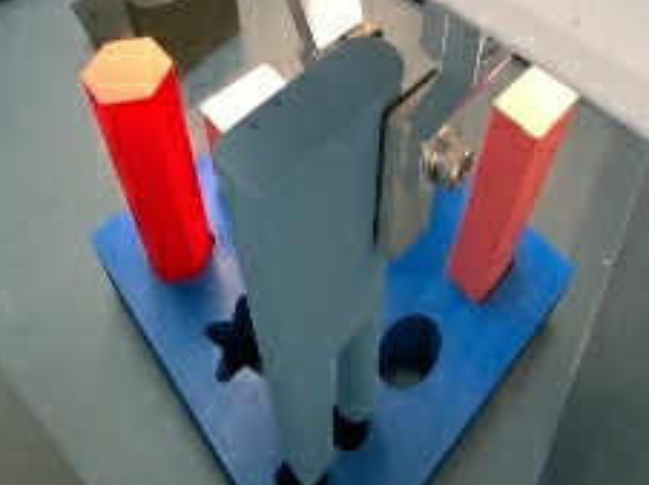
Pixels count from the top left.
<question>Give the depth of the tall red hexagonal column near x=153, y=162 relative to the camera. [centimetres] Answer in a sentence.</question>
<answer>From the viewpoint of this photo, the tall red hexagonal column near x=153, y=162 is 22.3 centimetres away.</answer>
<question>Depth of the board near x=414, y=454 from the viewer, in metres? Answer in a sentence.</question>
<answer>The estimated depth of the board near x=414, y=454 from the camera is 0.238 metres.</answer>
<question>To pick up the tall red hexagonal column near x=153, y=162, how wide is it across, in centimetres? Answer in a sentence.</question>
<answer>The breadth of the tall red hexagonal column near x=153, y=162 is about 3.9 centimetres.</answer>
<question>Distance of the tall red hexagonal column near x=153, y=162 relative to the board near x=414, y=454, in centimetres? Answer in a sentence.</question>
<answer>The distance of the board near x=414, y=454 from the tall red hexagonal column near x=153, y=162 is about 17.5 centimetres.</answer>
